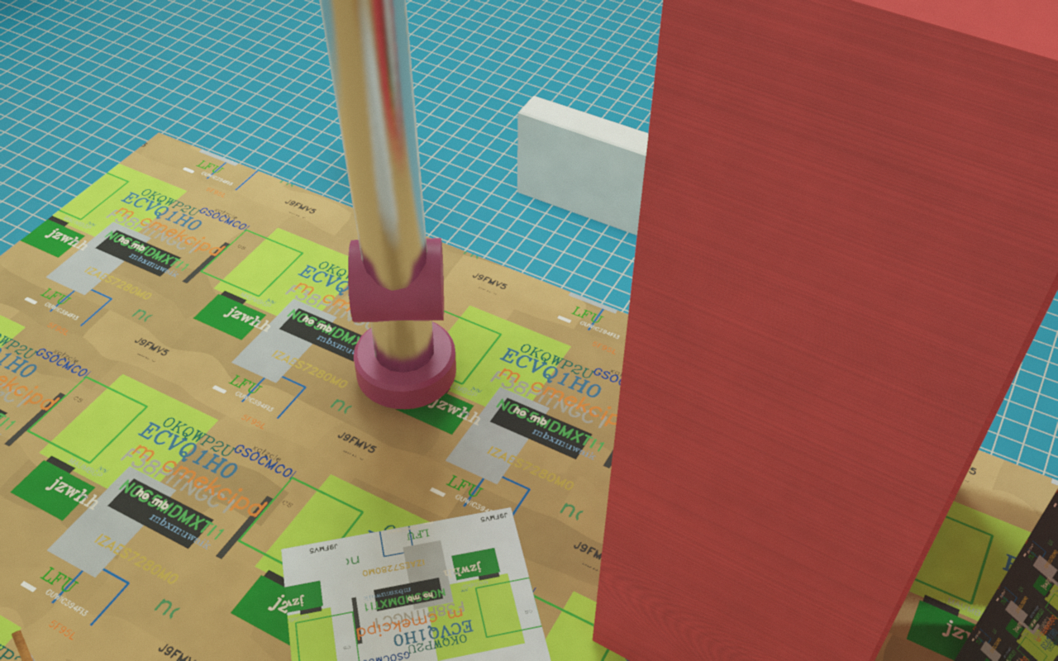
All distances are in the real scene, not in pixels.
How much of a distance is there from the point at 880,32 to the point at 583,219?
228.2 centimetres

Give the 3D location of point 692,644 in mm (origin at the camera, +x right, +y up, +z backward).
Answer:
(126, -243, -875)

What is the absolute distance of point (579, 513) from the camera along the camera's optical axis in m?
1.046

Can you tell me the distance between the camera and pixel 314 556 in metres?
1.010

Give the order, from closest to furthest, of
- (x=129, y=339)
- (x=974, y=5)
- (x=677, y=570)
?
1. (x=974, y=5)
2. (x=677, y=570)
3. (x=129, y=339)

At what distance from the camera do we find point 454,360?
1133mm

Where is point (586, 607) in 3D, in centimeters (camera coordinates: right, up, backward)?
(5.0, -23.9, -97.9)

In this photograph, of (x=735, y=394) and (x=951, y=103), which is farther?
(x=735, y=394)

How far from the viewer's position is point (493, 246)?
268.1 centimetres

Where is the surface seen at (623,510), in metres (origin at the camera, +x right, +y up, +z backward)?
(0.067, -0.128, -0.806)

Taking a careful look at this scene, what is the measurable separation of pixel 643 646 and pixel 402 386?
349 millimetres

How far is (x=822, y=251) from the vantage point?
0.565 meters

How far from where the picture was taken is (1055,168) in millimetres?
473

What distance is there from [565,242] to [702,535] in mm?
1950

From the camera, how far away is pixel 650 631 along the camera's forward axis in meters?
0.896

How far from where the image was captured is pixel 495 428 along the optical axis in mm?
1113

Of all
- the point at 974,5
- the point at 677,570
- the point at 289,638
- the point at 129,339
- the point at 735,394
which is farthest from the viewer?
the point at 129,339

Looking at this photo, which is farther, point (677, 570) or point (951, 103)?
point (677, 570)

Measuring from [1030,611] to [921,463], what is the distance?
0.305m

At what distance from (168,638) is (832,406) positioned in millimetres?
612

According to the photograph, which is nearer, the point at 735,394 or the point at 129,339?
the point at 735,394

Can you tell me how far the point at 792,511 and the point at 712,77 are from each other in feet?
0.988

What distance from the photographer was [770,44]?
1.660 feet
